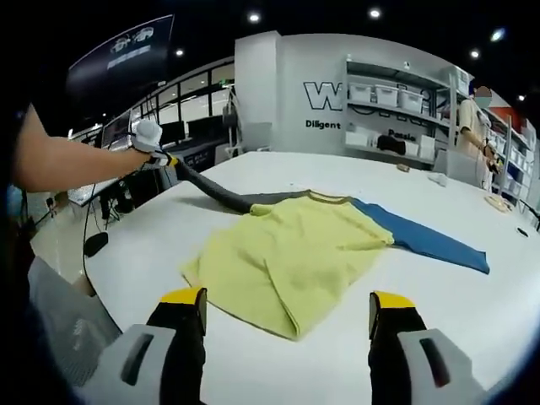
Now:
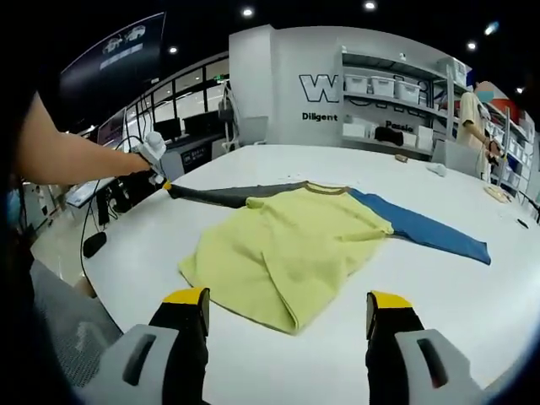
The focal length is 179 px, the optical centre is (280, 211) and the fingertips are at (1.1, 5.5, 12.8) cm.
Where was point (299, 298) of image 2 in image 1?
[300, 305]
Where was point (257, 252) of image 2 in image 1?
[260, 259]
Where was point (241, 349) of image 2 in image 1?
[242, 353]
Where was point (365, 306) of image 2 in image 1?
[368, 306]
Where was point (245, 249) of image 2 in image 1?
[248, 255]
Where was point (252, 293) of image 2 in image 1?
[254, 298]
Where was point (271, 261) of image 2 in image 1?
[273, 268]
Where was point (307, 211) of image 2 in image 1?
[310, 219]
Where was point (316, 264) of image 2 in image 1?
[318, 272]
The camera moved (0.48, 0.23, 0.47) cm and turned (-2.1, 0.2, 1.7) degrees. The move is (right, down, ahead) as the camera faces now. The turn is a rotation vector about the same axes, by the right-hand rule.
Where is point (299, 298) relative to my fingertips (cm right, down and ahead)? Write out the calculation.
Same point in image 1: (300, 305)
Lens distortion: small
With the camera's turn undone = (300, 305) rotated by (2.1, -0.2, -1.7) degrees = (302, 296)
Parallax in x = 302 - 299 = 3 px, too small to triangulate
Estimated depth ≈ 20.0 cm
Right of the camera ≈ 2.3 cm
Down from the camera ≈ 10.6 cm
Offset = (right, down, depth) - fingertips = (2.3, 10.6, 20.0) - (1.1, 5.5, 12.8) = (1.2, 5.1, 7.2) cm
Is that point where the fingertips would close? no
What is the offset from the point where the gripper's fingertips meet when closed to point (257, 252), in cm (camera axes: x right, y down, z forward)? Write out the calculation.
Same point in image 1: (260, 259)
Lens distortion: small
With the camera's turn undone = (260, 259) rotated by (2.1, -0.2, -1.7) degrees = (261, 253)
Parallax in x = 261 - 257 = 4 px, too small to triangulate
Estimated depth ≈ 27.8 cm
Right of the camera = (x - centre x) · depth / focal length = (257 - 280) · 27.8 / 179 = -3.6 cm
Down from the camera = (y - centre y) · depth / focal length = (252 - 211) · 27.8 / 179 = 6.4 cm
Offset = (right, down, depth) - fingertips = (-3.6, 6.4, 27.8) - (1.1, 5.5, 12.8) = (-4.7, 0.9, 15.0) cm
Is that point where the fingertips would close? no
